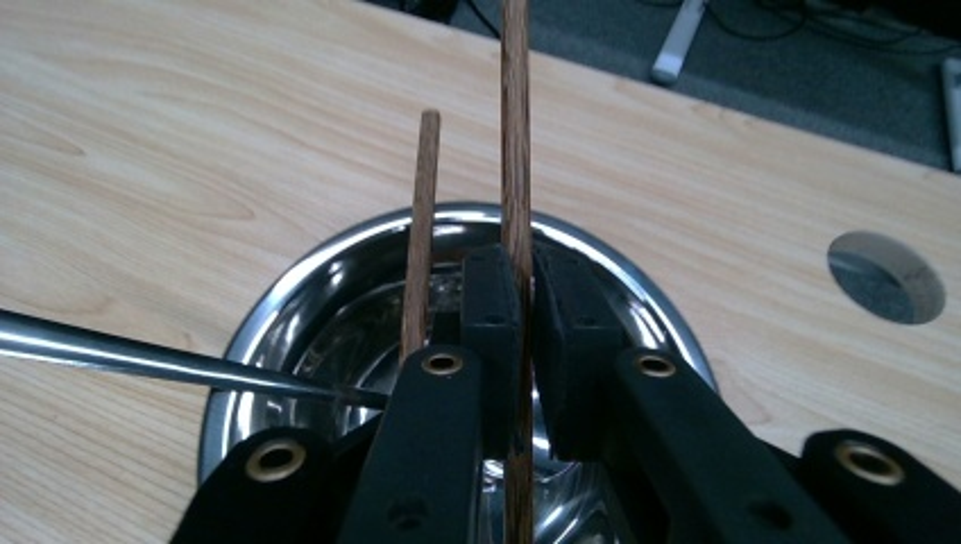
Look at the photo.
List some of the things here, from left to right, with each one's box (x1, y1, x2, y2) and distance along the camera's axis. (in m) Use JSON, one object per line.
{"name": "silver metal utensil", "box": [0, 311, 388, 410], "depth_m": 0.108}
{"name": "shiny metal bowl", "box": [199, 204, 714, 542], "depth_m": 0.160}

